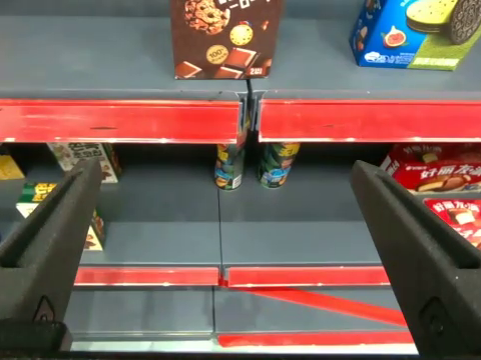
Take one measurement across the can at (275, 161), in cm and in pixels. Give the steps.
Physical span ≈ 5.9 cm
Opposite edges: (262, 156), (289, 168)
Span in pixels = √((289 - 262)² + (168 - 156)²) = 30 px
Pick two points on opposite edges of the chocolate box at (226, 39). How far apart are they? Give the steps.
Physical span ≈ 9.0 cm
Opposite edges: (172, 39), (276, 39)
Span in pixels = 276 - 172 = 104 px
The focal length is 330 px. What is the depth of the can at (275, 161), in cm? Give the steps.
Depth = focal length · physical span / span in pixels = 330 · 5.9 / 30 = 64.9 cm
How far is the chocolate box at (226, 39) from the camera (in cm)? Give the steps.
Depth = focal length · physical span / span in pixels = 330 · 9.0 / 104 = 28.6 cm
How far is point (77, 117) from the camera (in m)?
0.31
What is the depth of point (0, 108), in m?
0.30
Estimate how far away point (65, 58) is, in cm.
32.8
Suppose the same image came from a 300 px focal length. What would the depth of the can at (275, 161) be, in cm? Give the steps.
Depth = focal length · physical span / span in pixels = 300 · 5.9 / 30 = 59.0 cm
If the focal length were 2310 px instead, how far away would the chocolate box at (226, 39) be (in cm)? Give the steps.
Depth = focal length · physical span / span in pixels = 2310 · 9.0 / 104 = 199.9 cm
